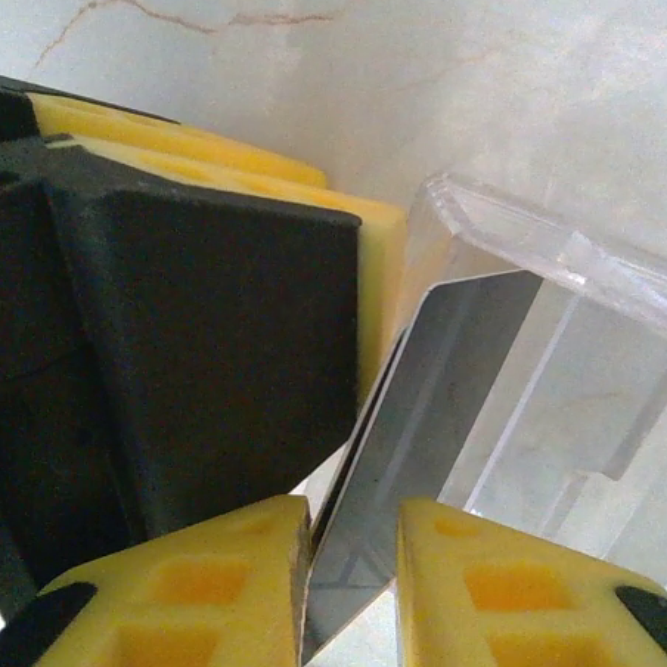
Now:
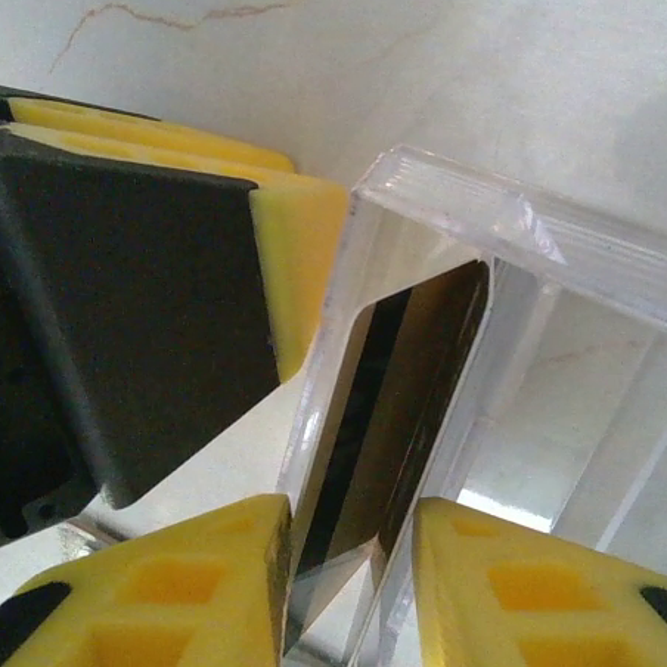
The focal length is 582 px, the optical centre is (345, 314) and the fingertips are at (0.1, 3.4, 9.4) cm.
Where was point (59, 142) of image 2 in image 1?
[147, 165]
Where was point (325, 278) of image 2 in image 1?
[393, 312]
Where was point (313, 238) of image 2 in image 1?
[394, 271]
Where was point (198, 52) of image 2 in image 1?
[218, 56]
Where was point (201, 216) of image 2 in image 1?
[307, 253]
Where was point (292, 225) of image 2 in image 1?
[387, 260]
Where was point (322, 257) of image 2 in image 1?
[394, 291]
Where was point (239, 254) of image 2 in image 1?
[339, 296]
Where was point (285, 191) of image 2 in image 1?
[381, 224]
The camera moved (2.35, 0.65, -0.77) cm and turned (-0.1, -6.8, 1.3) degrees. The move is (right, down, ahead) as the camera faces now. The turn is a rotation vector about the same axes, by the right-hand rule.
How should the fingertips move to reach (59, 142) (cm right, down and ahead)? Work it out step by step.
Match in image 1: (147, 165)
Lens distortion: small
Without the rotation = (147, 165) rotated by (0.1, 6.8, -1.3) degrees = (218, 172)
Parallax in x = 218 - 59 = 159 px
Pixels from centre = 218 - 345 = -127 px
Depth = (focal length · move right - pixels from centre · move ahead) / parallax = (582 · 2.35 - (-127) · (-0.77)) / 159 = (1367.7 - 97.79) / 159 = 1269.91 / 159 = 8.0 cm
Right of the camera = (x - centre x) · depth / focal length = (59 - 345) · 8.0 / 582 = -3.9 cm
Down from the camera = (y - centre y) · depth / focal length = (142 - 314) · 8.0 / 582 = -2.4 cm
Offset = (right, down, depth) - fingertips = (-3.9, -2.4, 8.0) - (0.1, 3.4, 9.4) = (-4.0, -5.8, -1.4) cm
Is that point where the fingertips would close? no
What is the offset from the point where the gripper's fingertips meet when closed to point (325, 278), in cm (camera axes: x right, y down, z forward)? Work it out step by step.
Match in image 1: (393, 312)
Lens distortion: small
Without the rotation = (393, 312) rotated by (0.1, 6.8, -1.3) degrees = (463, 309)
Parallax in x = 463 - 325 = 138 px
Pixels from centre = 463 - 345 = 118 px
Depth = (focal length · move right - pixels from centre · move ahead) / parallax = (582 · 2.35 - 118 · (-0.77)) / 138 = (1367.7 - (-90.86)) / 138 = 1458.56 / 138 = 10.6 cm
Right of the camera = (x - centre x) · depth / focal length = (325 - 345) · 10.6 / 582 = -0.4 cm
Down from the camera = (y - centre y) · depth / focal length = (278 - 314) · 10.6 / 582 = -0.7 cm
Offset = (right, down, depth) - fingertips = (-0.4, -0.7, 10.6) - (0.1, 3.4, 9.4) = (-0.5, -4.1, 1.2) cm
Is that point where the fingertips would close? no
